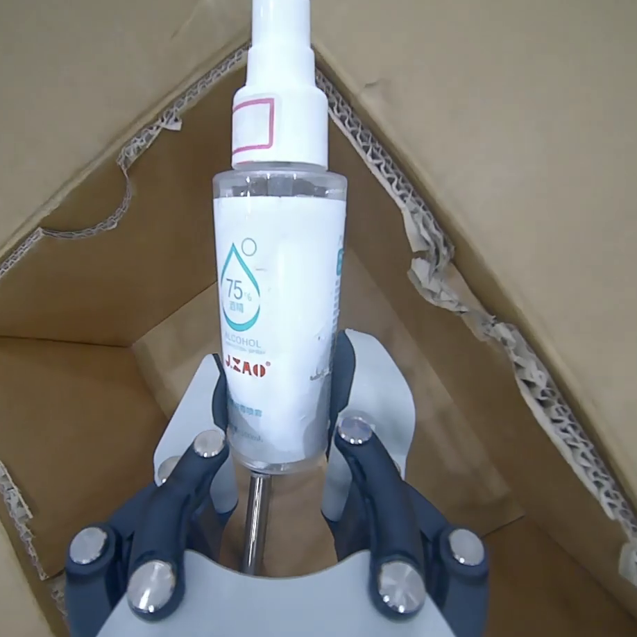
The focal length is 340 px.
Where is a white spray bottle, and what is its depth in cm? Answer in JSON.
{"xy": [279, 209], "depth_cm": 8.1}
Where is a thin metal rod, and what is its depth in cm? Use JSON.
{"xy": [251, 565], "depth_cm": 27.4}
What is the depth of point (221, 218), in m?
0.090
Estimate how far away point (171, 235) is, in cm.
21.4
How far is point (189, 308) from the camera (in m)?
0.310
